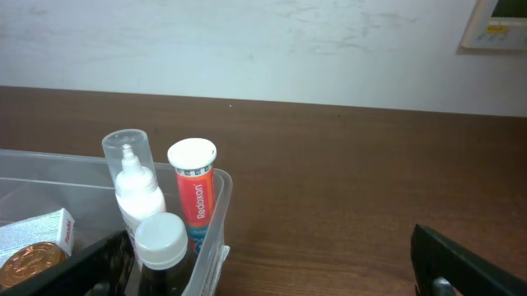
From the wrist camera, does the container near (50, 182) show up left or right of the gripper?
left
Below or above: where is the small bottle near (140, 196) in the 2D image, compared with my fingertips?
above
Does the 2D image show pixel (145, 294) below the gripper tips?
yes
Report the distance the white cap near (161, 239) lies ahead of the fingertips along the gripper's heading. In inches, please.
1.9 inches
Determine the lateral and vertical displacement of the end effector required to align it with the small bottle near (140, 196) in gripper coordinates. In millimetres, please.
left: 88 millimetres and down: 42 millimetres
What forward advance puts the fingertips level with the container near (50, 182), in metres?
0.153 metres
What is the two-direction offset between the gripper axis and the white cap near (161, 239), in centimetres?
left: 5.9 centimetres and down: 4.4 centimetres
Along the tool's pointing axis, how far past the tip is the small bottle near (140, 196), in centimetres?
8.8 centimetres
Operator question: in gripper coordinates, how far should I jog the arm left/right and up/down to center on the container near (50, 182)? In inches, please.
left: 8.3 inches and down: 2.8 inches
